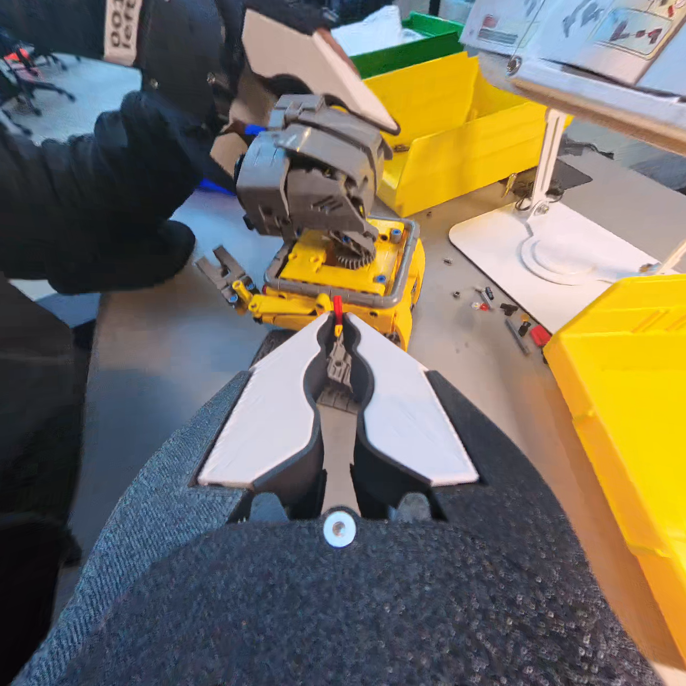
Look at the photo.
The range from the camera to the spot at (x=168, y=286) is 36.7 centimeters.
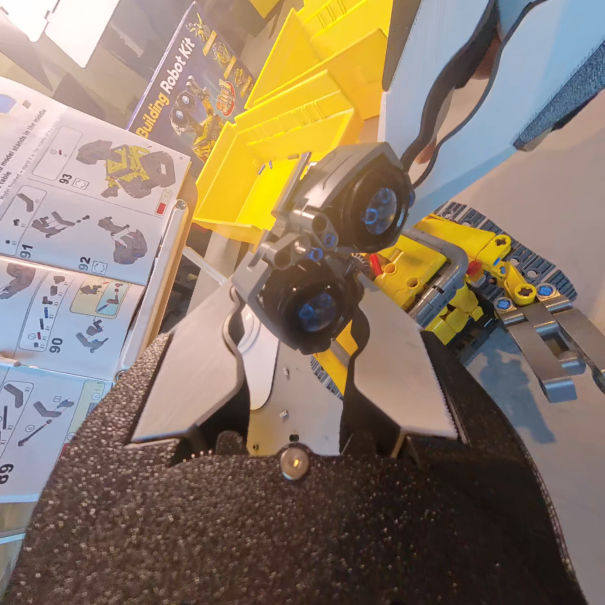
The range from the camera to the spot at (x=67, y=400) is 21.4 centimeters.
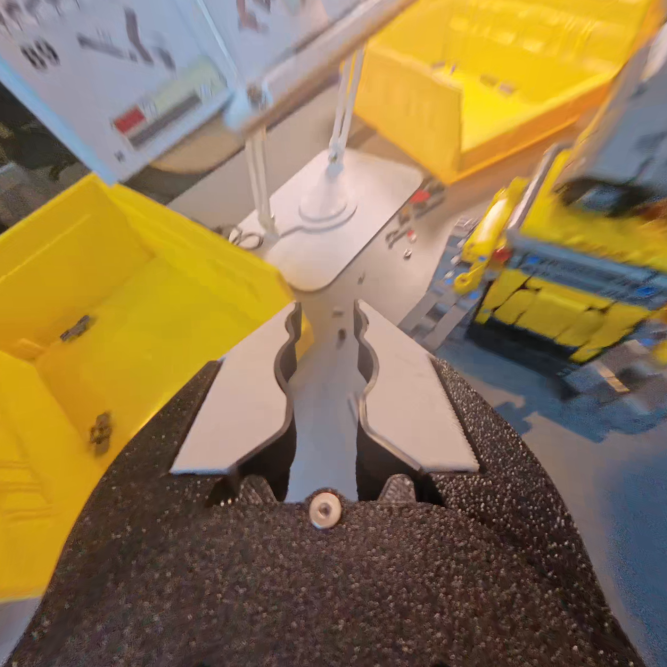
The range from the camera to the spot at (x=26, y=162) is 131.1 centimeters.
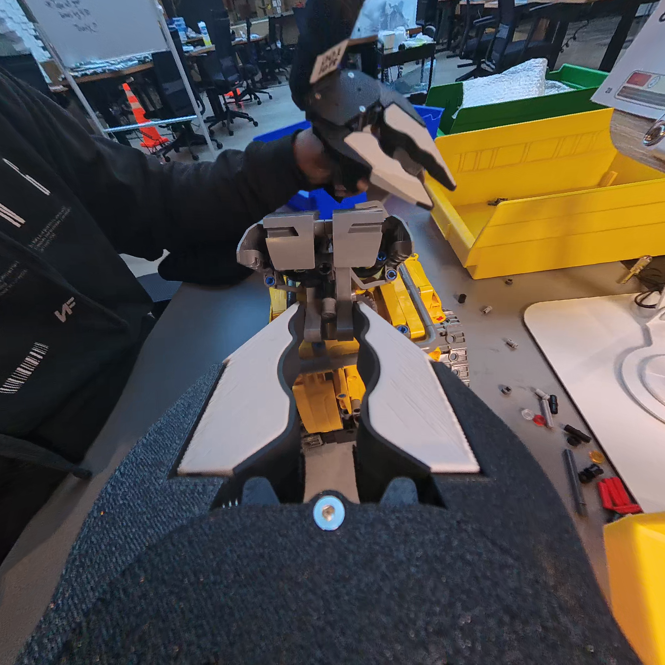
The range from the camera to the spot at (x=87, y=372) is 26.4 centimeters.
